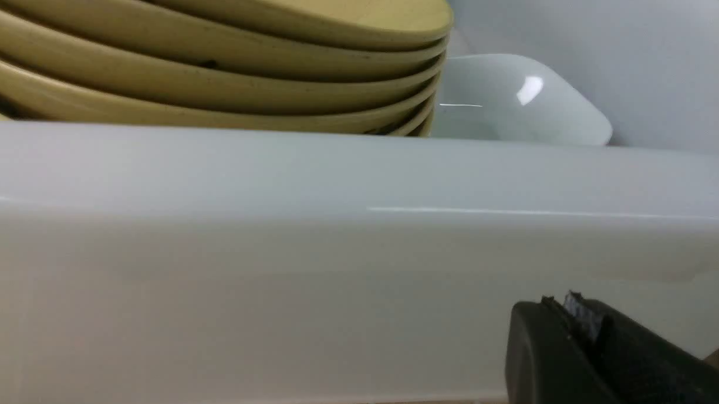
depth order the spot at (30, 54) vs the spot at (621, 118) - farther	The spot at (621, 118)
d_depth(the spot at (590, 12), the spot at (75, 89))	22.5 centimetres
farther object (the spot at (520, 176) | the spot at (313, 98))	The spot at (313, 98)
the spot at (467, 121) distance from lens	35.8 centimetres
the spot at (520, 176)–the spot at (621, 118) distance	25.1 centimetres
